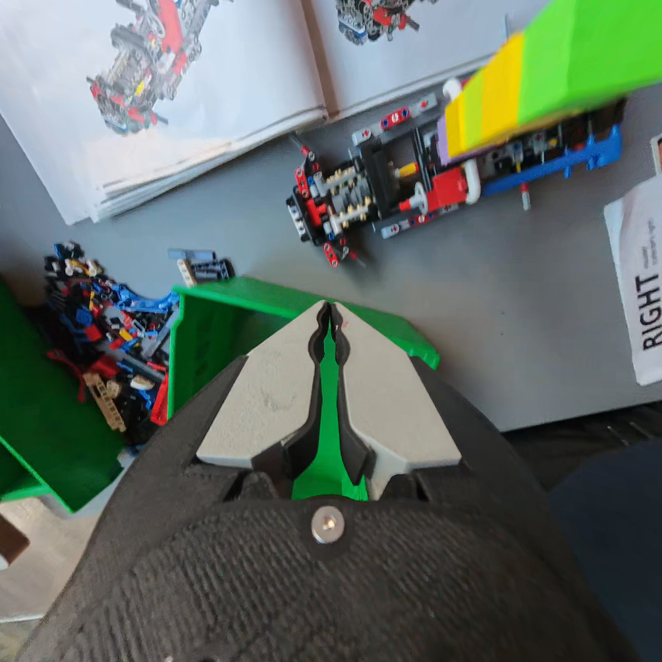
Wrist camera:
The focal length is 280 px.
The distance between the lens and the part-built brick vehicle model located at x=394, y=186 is 21.3 cm.
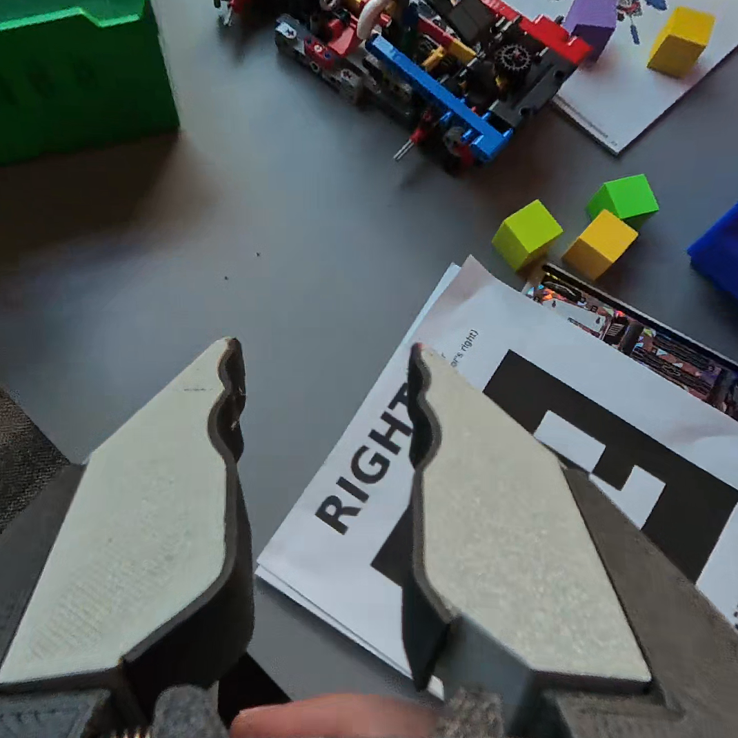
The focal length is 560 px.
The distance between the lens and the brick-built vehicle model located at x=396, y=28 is 36.4 cm.
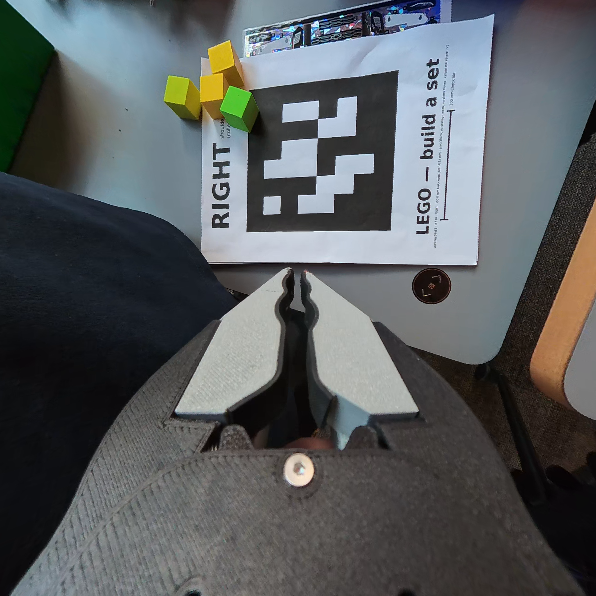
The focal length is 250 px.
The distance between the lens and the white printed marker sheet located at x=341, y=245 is 25.7 cm.
